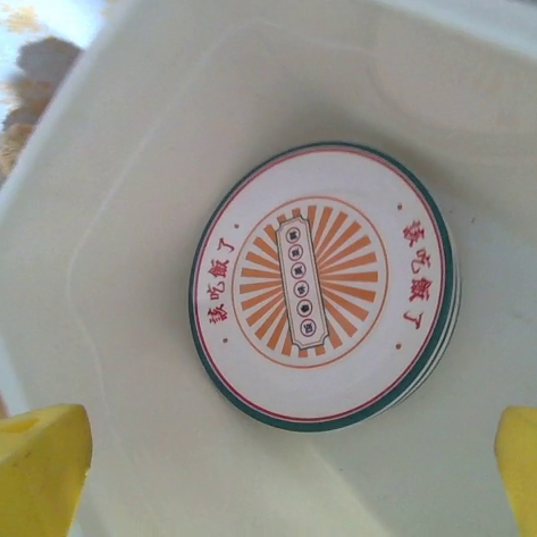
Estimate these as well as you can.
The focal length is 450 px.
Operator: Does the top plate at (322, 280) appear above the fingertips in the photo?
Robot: Yes.
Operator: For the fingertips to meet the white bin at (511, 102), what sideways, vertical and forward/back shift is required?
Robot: I can touch the white bin at (511, 102) with my fingertips by moving 6.9 cm right, 5.6 cm up and 8.0 cm forward.
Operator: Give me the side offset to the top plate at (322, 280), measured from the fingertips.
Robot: The TCP must translate sideways to align with the top plate at (322, 280), by 1.9 cm right.
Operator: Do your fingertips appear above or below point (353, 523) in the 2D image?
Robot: The fingertips appear above point (353, 523) in the 2D image.
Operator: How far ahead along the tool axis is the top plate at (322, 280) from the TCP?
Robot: Looking down the gripper's axis, the fingertips are behind the top plate at (322, 280) by 18.1 cm.
